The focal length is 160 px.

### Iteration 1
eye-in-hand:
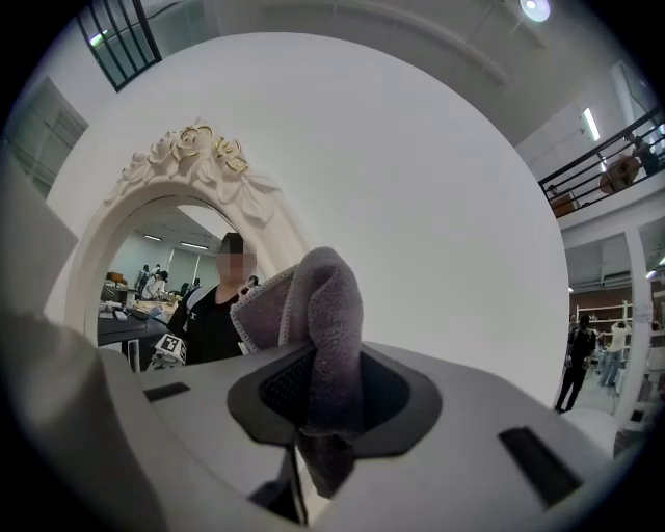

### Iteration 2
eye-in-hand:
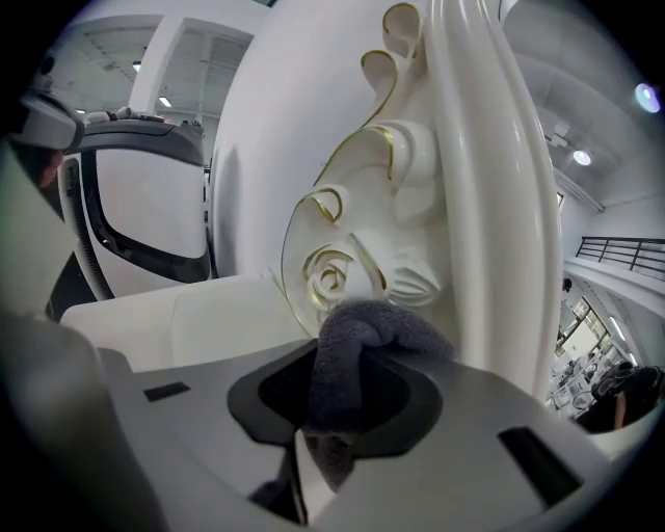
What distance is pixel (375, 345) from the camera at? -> 85 mm
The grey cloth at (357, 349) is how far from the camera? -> 84 mm
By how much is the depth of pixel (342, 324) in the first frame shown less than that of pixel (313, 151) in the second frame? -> 85 mm
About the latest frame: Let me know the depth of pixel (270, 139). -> 244 mm
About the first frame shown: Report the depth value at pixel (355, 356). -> 83 mm
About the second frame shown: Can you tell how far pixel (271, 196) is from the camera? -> 257 mm
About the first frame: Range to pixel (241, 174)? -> 114 mm
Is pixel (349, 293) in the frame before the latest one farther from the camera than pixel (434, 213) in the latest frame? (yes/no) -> yes
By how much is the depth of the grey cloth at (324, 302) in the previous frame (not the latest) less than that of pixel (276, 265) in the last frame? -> 173 mm
